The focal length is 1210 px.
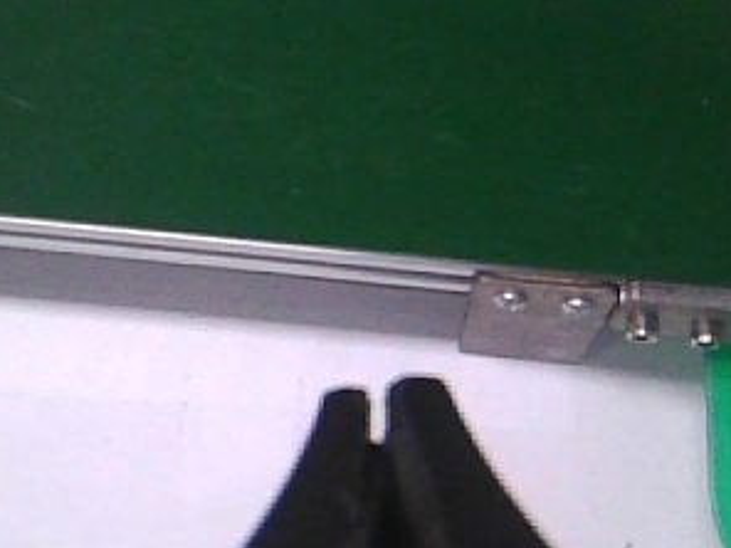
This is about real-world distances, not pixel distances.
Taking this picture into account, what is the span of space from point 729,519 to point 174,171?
6.14 inches

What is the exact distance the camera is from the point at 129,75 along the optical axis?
0.290 metres

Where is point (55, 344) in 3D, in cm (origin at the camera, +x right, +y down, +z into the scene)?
(-8.5, 1.9, 34.0)

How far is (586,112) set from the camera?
28.9 centimetres

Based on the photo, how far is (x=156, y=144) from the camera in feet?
0.934

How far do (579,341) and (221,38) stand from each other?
120mm

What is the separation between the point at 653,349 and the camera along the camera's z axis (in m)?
0.343

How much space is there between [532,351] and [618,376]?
1.12 inches

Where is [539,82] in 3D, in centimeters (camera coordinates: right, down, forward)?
(4.2, -4.6, 29.1)

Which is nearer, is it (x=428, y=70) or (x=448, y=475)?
(x=448, y=475)

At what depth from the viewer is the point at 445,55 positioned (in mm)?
293

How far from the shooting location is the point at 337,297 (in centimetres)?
30.8

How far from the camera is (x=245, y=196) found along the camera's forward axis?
0.924 ft

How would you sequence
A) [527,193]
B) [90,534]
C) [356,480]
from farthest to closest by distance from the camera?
[90,534]
[527,193]
[356,480]

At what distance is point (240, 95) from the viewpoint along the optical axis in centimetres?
28.9

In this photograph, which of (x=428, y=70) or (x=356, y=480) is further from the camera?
(x=428, y=70)

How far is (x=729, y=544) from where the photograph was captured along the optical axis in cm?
29.8

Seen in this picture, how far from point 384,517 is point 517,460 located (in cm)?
24.8

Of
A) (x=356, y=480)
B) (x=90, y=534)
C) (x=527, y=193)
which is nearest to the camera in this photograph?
(x=356, y=480)

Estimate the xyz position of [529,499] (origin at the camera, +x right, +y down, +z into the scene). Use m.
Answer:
(0.044, 0.059, 0.330)

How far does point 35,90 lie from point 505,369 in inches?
5.76

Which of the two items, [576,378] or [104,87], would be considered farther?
[576,378]

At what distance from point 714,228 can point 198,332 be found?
144mm
